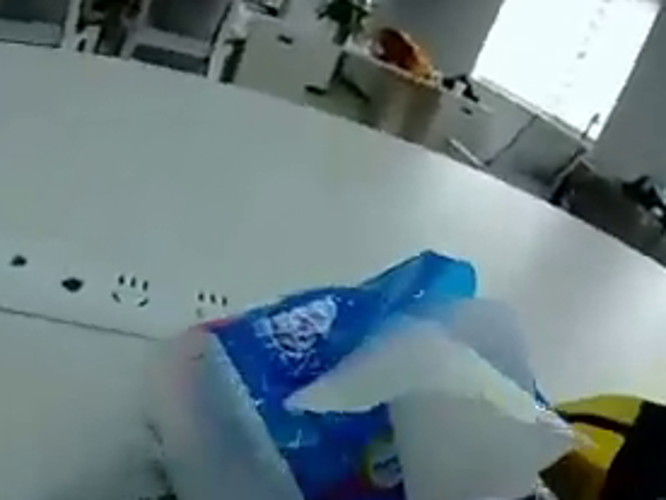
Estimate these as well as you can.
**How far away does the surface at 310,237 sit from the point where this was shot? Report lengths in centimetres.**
40.7 centimetres

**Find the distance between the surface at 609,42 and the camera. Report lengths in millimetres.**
2676 millimetres

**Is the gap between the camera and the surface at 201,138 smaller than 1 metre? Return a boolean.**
True

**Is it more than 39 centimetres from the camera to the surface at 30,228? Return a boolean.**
False

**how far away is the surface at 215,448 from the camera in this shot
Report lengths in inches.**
4.8 inches

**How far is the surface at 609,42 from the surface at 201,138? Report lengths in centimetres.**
308.2 centimetres

